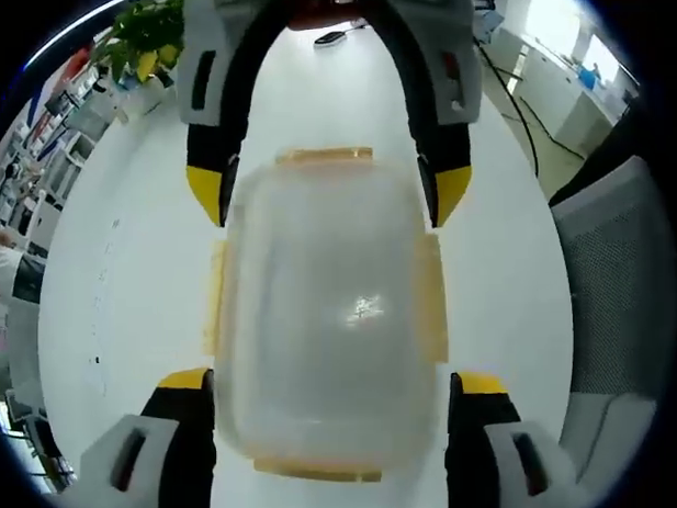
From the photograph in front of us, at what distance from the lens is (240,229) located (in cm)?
20.4

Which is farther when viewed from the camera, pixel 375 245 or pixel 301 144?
pixel 301 144

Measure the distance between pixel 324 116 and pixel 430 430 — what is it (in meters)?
0.34

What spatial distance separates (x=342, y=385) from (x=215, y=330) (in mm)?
115

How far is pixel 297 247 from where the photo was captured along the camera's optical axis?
0.633ft

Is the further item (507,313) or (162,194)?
(162,194)

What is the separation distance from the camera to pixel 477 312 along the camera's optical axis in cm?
16.1

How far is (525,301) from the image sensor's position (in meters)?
0.16

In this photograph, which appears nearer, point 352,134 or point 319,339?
point 319,339

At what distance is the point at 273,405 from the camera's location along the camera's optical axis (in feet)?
0.48

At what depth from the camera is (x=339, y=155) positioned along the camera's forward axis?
0.23 meters

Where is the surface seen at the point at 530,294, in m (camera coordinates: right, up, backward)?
(0.181, -0.035, -0.160)

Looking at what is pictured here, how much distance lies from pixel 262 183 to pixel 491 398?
0.805 feet

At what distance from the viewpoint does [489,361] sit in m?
0.14

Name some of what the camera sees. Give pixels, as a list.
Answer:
- white table (131, 269)
- grey mesh chair (619, 291)
- black cable (512, 99)
- clear plastic food container (324, 313)
- potted plant (153, 38)

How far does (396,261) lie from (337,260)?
4.8 centimetres

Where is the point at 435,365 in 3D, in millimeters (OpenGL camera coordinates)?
(74, -84, -150)

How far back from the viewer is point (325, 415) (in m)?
0.14
